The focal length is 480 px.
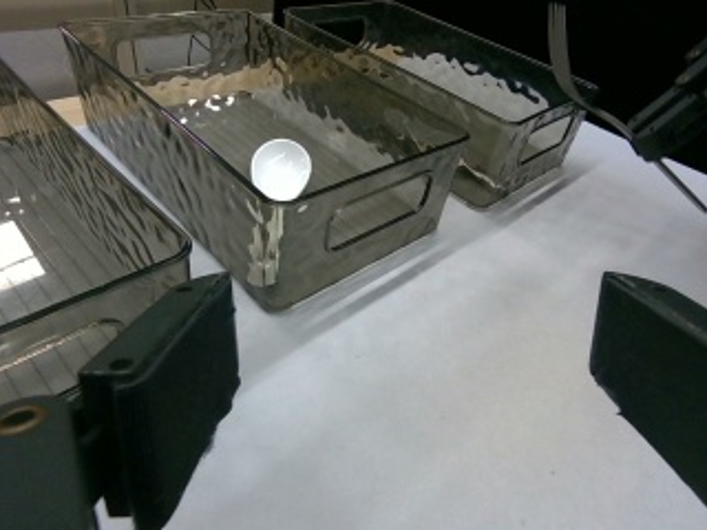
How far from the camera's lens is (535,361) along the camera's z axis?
0.270m

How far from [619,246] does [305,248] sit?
26.4cm

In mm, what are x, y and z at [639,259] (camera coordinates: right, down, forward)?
(222, -4, 359)

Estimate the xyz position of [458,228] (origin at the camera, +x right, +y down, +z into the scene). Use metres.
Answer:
(0.079, -0.027, 0.356)

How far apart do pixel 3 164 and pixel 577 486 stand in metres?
0.397

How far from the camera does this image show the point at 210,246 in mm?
291

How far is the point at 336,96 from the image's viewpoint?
38.2 cm

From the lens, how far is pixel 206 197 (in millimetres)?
270

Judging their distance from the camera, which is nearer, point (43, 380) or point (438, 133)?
point (43, 380)

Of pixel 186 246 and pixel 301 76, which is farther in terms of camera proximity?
pixel 301 76

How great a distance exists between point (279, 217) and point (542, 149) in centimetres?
27.1

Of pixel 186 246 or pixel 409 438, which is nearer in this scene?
pixel 186 246

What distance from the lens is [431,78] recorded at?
0.534 m

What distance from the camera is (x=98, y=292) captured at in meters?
0.167

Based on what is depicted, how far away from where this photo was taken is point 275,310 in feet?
0.878

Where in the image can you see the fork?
(586, 104)

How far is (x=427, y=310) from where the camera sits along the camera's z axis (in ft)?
0.949

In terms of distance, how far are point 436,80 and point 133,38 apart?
1.001ft
